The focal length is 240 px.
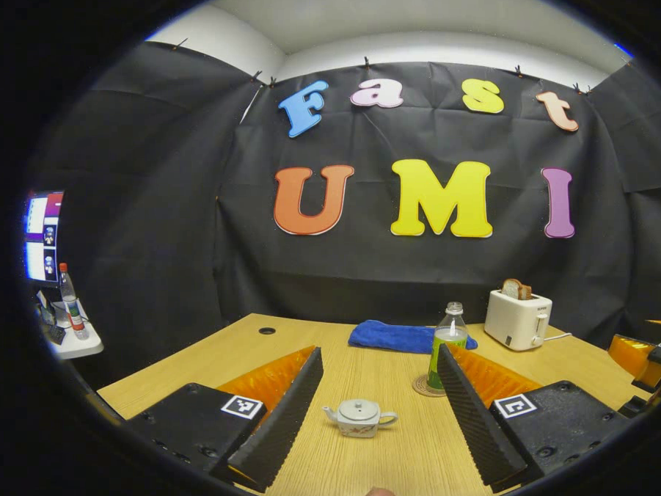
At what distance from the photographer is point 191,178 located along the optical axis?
77.9 centimetres

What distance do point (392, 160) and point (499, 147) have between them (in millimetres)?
417

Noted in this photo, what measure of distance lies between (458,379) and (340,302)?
2.227 ft

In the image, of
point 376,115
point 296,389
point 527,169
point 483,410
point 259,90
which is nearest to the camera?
point 483,410

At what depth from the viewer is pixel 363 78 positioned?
32.54 inches

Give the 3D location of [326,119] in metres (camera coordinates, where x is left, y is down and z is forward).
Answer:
(0.048, -0.621, 0.867)

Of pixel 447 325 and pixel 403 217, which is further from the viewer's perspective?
pixel 403 217

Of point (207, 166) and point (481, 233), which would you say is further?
point (207, 166)

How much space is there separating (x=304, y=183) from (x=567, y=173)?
101.3 centimetres

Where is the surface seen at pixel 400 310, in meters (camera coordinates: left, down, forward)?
(-0.219, 0.229, 0.698)

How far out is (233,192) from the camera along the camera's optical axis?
888 mm

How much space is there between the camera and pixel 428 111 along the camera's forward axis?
71.3 cm

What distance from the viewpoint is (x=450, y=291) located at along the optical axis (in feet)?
2.119

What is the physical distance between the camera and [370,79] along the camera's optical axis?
813 millimetres

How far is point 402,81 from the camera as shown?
76.8cm

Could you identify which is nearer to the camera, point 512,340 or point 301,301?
point 512,340

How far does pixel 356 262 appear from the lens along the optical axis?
742 millimetres

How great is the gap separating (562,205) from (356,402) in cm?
89.0

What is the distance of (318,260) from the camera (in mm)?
783

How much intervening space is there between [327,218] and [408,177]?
12.50 inches

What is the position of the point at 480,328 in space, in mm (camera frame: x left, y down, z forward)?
(-471, 299, 599)

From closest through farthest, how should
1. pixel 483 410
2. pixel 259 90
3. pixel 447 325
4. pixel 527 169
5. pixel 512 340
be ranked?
pixel 483 410 < pixel 447 325 < pixel 512 340 < pixel 527 169 < pixel 259 90

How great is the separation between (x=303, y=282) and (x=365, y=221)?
0.313 metres
